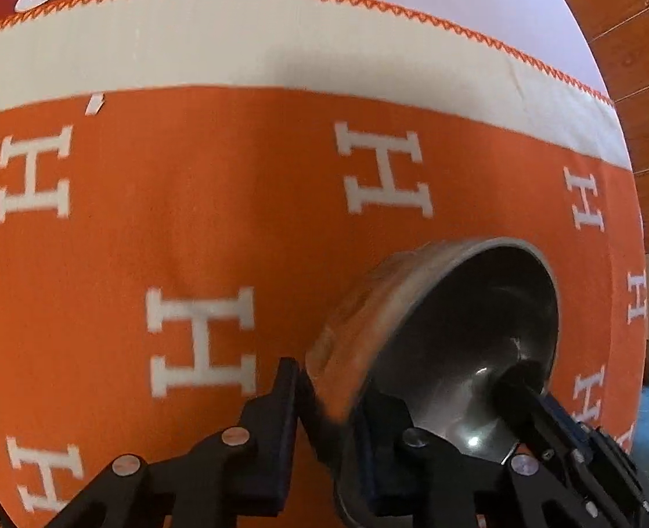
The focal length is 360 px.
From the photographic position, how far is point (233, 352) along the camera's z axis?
14.0 cm

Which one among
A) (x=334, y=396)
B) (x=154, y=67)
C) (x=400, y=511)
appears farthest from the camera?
(x=154, y=67)

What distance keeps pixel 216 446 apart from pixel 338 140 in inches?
5.40

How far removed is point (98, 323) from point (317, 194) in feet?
0.360

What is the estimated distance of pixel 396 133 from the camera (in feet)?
0.556

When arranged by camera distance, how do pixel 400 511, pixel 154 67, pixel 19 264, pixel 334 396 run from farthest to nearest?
pixel 154 67 > pixel 19 264 > pixel 334 396 > pixel 400 511

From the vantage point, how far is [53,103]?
124 millimetres

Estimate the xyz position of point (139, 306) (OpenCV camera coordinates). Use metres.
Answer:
(-0.075, 0.017, 0.131)

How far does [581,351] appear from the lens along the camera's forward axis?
0.648 ft

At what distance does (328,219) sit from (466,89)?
0.409 feet

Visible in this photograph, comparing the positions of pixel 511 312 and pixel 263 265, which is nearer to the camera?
pixel 511 312

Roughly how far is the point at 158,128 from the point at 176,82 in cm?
2.6

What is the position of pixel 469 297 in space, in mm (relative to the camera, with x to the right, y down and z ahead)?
(54, 12, 125)

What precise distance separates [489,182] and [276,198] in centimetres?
11.9

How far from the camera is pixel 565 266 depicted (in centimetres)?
19.7

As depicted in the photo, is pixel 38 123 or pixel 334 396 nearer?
pixel 334 396

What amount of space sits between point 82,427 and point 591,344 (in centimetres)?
31.1

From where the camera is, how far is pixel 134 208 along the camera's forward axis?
13.4cm

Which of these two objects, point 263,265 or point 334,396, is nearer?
point 334,396

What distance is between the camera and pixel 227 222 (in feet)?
0.473

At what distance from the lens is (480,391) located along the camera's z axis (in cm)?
13.3

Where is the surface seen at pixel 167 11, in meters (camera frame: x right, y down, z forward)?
(-0.083, -0.137, 0.143)

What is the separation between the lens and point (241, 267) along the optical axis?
0.474ft
